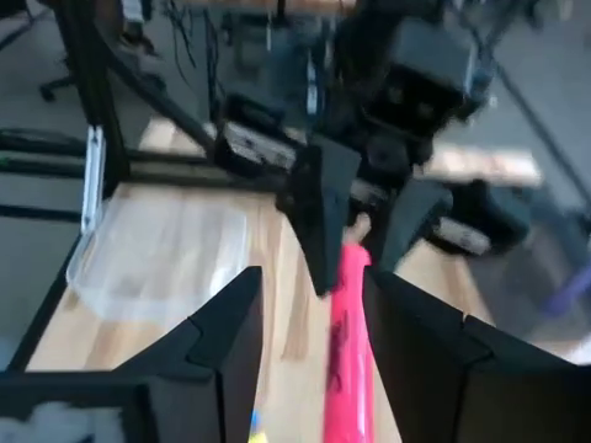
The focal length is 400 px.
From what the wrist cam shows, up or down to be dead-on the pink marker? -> down
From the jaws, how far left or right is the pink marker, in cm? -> right by 1.2 cm
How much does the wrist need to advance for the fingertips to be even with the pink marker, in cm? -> 1.3 cm
